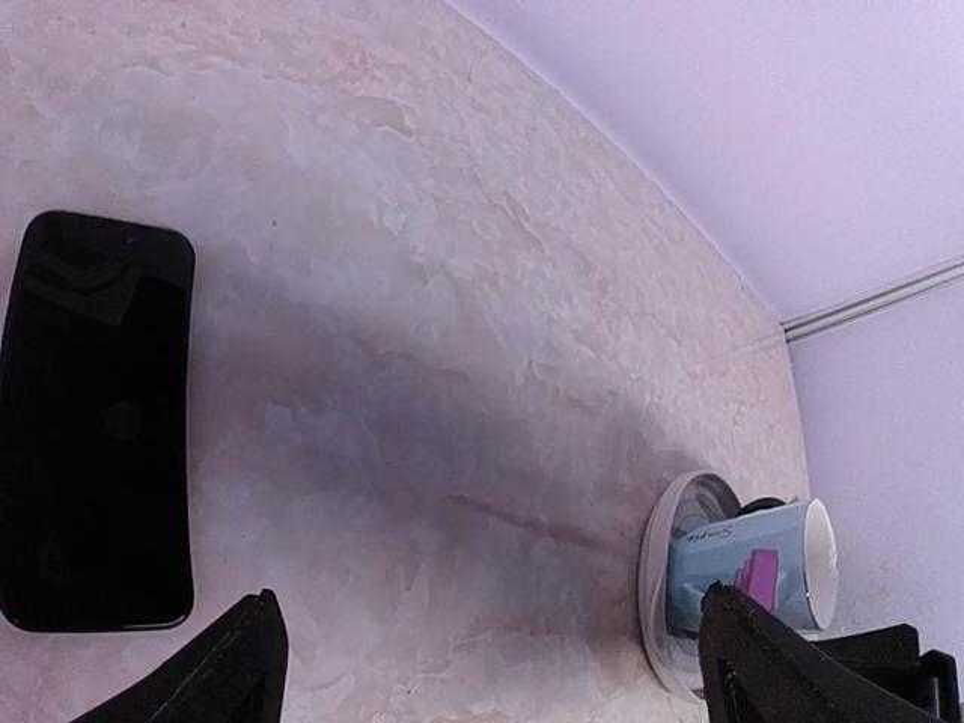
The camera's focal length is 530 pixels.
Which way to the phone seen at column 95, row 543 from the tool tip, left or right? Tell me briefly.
Left, as far as I can tell.

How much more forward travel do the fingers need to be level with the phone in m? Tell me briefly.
Still 0.034 m.

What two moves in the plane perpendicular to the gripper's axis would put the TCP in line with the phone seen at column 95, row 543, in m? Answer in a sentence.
It's 0.128 m left and 0.025 m down in the gripper's frame.

